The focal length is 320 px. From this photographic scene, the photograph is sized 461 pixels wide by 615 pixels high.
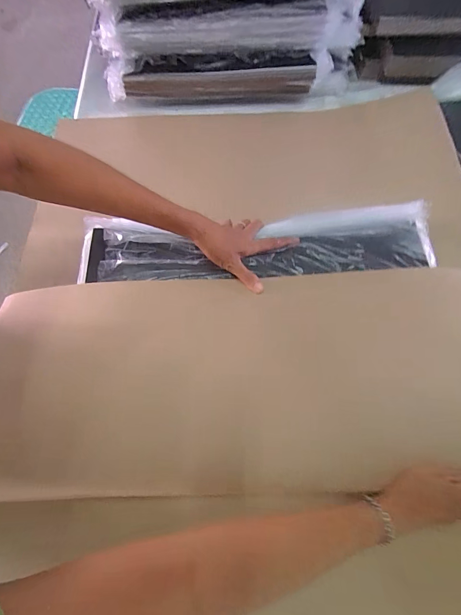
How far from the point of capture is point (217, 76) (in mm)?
650

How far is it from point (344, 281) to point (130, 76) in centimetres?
55.5

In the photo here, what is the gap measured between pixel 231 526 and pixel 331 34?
78.3 cm

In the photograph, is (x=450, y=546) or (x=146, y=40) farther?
(x=146, y=40)

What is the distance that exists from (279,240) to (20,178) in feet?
1.129

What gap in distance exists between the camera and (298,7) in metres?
0.585

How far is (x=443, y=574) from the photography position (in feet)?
1.191

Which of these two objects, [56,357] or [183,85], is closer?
[56,357]

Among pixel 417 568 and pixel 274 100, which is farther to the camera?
pixel 274 100

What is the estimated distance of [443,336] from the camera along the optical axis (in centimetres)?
45.0

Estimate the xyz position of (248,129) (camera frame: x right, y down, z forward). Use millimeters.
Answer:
(32, -365, 695)

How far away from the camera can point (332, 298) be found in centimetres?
47.7

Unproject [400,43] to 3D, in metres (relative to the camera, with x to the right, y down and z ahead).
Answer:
(0.315, -0.494, 0.679)

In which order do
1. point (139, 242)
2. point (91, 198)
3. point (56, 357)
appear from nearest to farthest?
point (91, 198)
point (56, 357)
point (139, 242)

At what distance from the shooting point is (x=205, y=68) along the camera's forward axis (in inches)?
25.26

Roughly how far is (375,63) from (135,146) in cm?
50.6

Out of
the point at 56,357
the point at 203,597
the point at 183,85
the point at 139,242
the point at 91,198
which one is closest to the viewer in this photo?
the point at 203,597

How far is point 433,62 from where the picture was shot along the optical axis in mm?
685

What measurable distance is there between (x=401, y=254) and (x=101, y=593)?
0.516 metres

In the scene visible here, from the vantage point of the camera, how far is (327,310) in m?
0.478

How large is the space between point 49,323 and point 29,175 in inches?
8.32

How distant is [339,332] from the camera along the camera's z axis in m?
0.479

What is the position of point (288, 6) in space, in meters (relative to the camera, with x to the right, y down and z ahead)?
(0.091, -0.498, 0.583)
